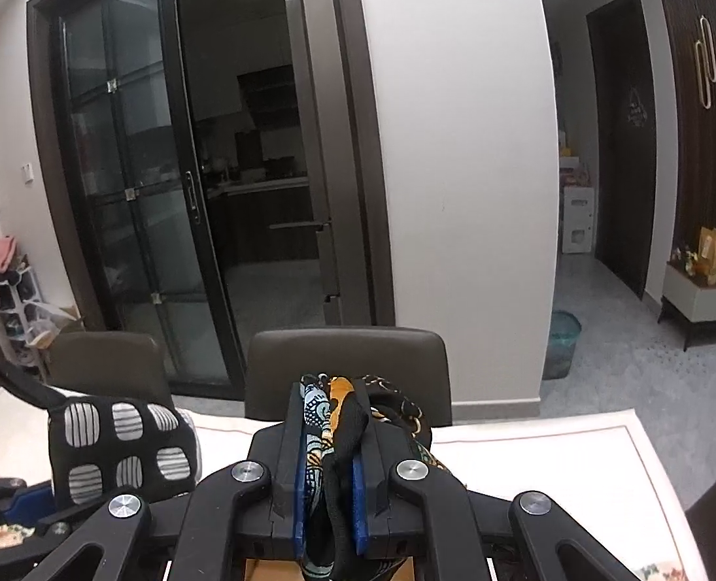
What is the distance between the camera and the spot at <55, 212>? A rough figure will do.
The spot at <55, 212> sits about 149 centimeters away.
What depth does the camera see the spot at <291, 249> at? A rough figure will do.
Roughly 344 centimeters.
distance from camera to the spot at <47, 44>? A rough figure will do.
Looks like 120 centimeters.
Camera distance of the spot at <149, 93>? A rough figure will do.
Depth: 132 centimeters.
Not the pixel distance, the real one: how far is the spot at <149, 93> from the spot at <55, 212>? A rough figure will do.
Around 75 centimeters.
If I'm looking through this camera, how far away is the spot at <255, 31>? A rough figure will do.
Close to 286 centimeters.
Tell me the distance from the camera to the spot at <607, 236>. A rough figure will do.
About 284 centimeters.
